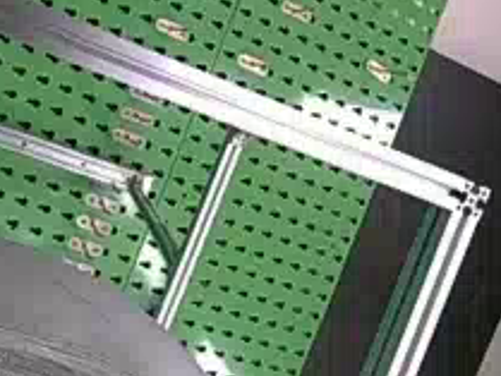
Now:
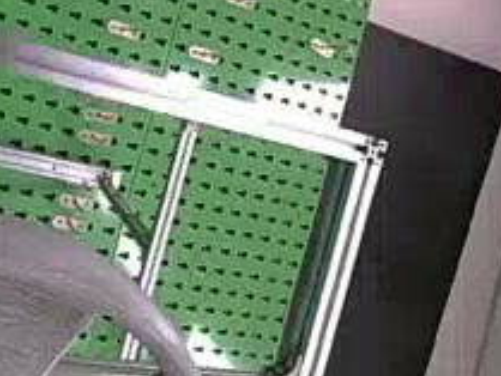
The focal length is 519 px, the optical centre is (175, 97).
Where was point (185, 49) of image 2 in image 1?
[234, 56]
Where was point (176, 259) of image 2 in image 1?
[199, 275]
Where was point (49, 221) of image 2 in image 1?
[72, 218]
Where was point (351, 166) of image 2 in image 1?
[442, 213]
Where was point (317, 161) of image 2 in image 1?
[359, 190]
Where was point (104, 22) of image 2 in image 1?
[153, 19]
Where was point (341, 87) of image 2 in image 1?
[394, 115]
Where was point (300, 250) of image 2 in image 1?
[331, 283]
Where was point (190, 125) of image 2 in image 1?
[238, 135]
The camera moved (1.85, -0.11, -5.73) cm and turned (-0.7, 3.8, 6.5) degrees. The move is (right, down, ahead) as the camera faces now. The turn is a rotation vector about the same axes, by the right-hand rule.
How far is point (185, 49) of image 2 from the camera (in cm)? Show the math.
In image 1: (234, 56)
Lens distortion: small
With the camera's turn undone = (234, 56) rotated by (0.7, -3.8, -6.5) degrees = (194, 45)
Disparity in x = 194 − 185 = 9 px, too small to triangulate
Depth by eye ≈ 121.3 cm
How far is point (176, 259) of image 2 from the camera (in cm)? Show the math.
In image 1: (199, 275)
Lens distortion: small
With the camera's turn undone = (199, 275) rotated by (0.7, -3.8, -6.5) degrees = (184, 266)
Disparity in x = 184 − 176 = 8 px, too small to triangulate
Depth by eye ≈ 124.1 cm
